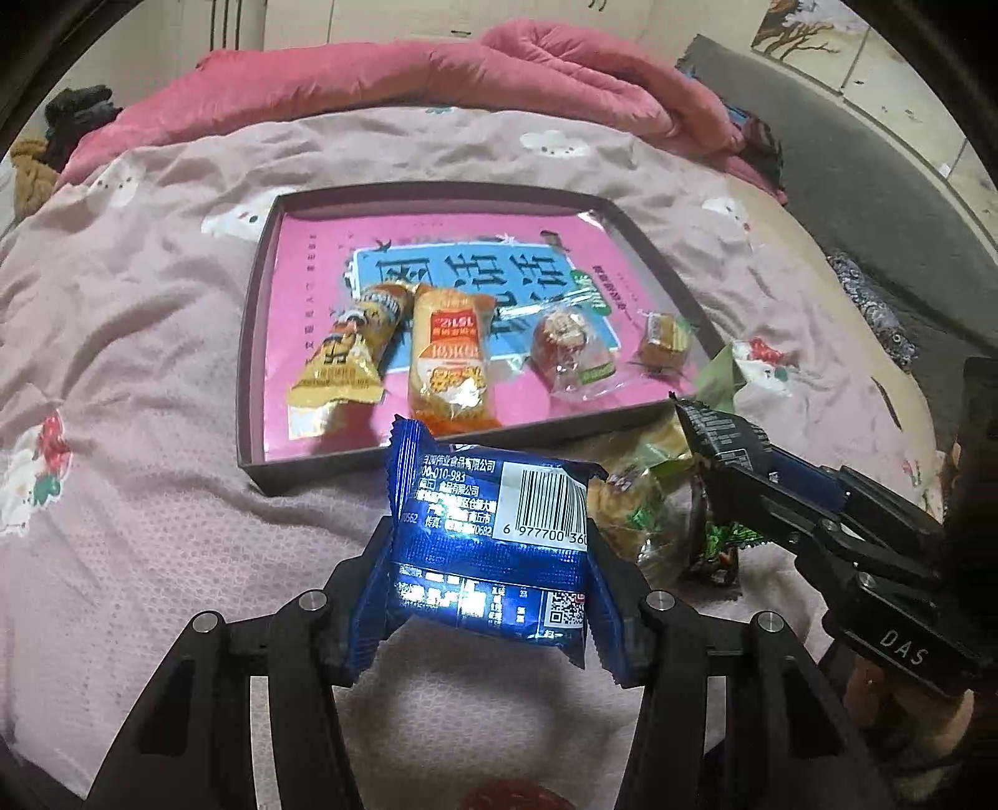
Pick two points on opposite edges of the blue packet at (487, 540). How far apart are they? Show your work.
True size ≈ 5.3 cm
Edge pixels: (393, 522), (585, 559)
Size in pixels = √((585 - 393)² + (559 - 522)²) = 196 px
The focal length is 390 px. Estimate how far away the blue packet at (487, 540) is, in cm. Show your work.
Depth = focal length · true size / size in pixels = 390 · 5.3 / 196 = 10.5 cm
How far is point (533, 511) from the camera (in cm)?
10.1
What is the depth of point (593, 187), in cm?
34.0
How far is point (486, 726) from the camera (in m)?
0.13
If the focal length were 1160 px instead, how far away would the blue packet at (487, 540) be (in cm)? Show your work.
Depth = focal length · true size / size in pixels = 1160 · 5.3 / 196 = 31.4 cm
